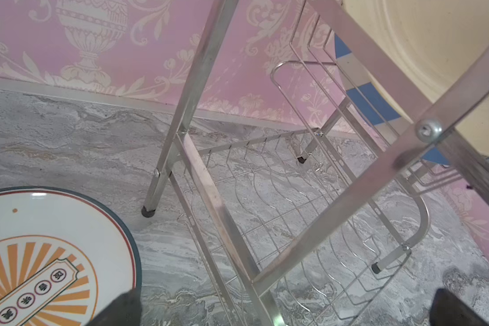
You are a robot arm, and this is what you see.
Question: The dish rack at (305, 244), left of the hand or right of it?
Answer: right

Question: How far into the scene is the dish rack at (305, 244), counting from the camera? Report lengths in cm. No need to be exact.
Answer: 19

